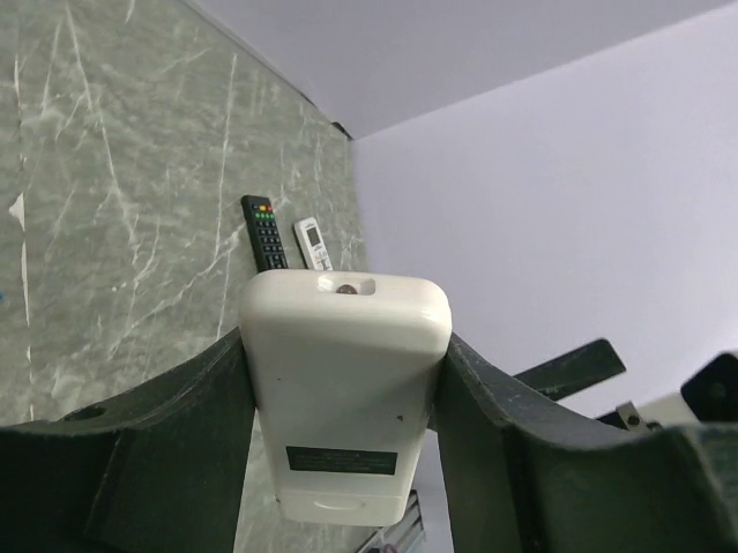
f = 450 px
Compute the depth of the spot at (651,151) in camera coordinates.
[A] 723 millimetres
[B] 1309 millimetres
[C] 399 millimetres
A

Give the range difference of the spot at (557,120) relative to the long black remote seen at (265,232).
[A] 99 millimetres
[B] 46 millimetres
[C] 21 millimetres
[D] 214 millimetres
D

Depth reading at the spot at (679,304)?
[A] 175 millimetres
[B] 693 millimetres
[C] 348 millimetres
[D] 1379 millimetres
B

